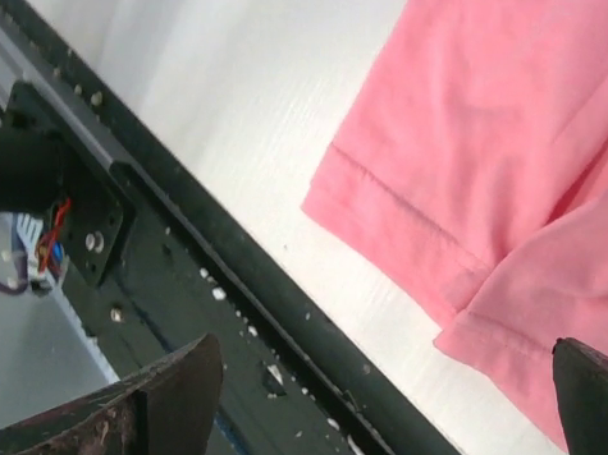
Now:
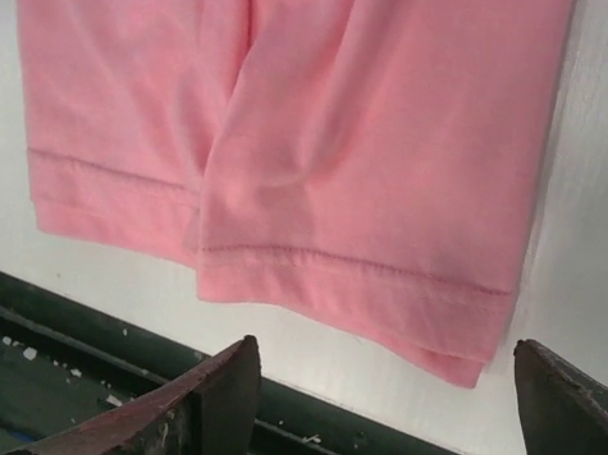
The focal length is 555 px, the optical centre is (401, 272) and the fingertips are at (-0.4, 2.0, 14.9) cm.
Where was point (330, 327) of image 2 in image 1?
[528, 420]
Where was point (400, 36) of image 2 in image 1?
out of view
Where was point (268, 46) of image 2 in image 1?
out of view
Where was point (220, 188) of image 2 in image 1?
[514, 273]
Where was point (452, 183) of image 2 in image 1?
out of view
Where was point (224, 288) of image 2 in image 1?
[462, 347]
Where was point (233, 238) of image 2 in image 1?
[496, 313]
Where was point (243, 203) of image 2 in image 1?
[522, 292]
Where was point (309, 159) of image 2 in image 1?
[606, 288]
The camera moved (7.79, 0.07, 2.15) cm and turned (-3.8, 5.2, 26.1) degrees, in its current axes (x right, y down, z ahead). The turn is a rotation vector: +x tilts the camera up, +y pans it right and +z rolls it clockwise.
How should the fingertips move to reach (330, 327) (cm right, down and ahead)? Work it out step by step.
Same point in image 1: (528, 420)
Lens distortion: small
Corrected for the turn = (528, 420) rotated by (3.8, -5.2, -26.1) degrees = (518, 323)
Parallax in x = 518 - 330 = 188 px
Pixels from centre = 518 - 401 = 117 px
Depth = (focal length × move right - pixels from centre × move ahead) / parallax = (555 × 7.79 - 117 × 2.15) / 188 = (4323.45 - 251.55) / 188 = 4071.9 / 188 = 21.7 cm
Right of the camera = (x - centre x) × depth / focal length = (330 - 401) × 21.7 / 555 = -2.8 cm
Down from the camera = (y - centre y) × depth / focal length = (327 - 272) × 21.7 / 555 = 2.2 cm
Offset = (right, down, depth) - fingertips = (-2.8, 2.2, 21.7) - (-0.4, 2.0, 14.9) = (-2.4, 0.2, 6.8) cm
Between the fingers? no
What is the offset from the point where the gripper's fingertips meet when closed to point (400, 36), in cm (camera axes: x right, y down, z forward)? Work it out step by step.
Same point in image 1: out of view, so can't triangulate
Depth ≈ 16.7 cm
Right of the camera = (x - centre x) × depth / focal length = (400 - 401) × 16.7 / 555 = 0.0 cm
Down from the camera = (y - centre y) × depth / focal length = (36 - 272) × 16.7 / 555 = -7.1 cm
Offset = (right, down, depth) - fingertips = (0.0, -7.1, 16.7) - (-0.4, 2.0, 14.9) = (0.4, -9.1, 1.8) cm
Between the fingers? no
